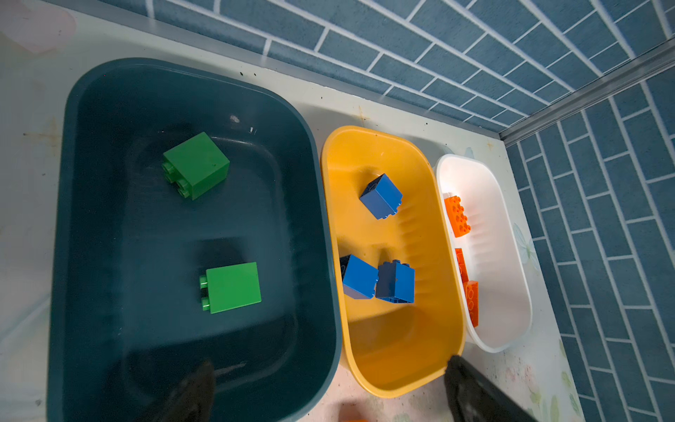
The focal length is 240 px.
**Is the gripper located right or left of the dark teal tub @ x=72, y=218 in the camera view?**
Right.

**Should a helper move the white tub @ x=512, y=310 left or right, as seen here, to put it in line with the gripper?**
Left.

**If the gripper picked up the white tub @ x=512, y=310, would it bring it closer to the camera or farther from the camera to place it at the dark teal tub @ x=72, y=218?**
Closer.

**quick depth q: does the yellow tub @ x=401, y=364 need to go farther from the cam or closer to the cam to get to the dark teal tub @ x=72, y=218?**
Closer.

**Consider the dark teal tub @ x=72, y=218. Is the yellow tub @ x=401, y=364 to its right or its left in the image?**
Right.

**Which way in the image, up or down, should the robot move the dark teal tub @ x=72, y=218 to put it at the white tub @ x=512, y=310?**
Down.

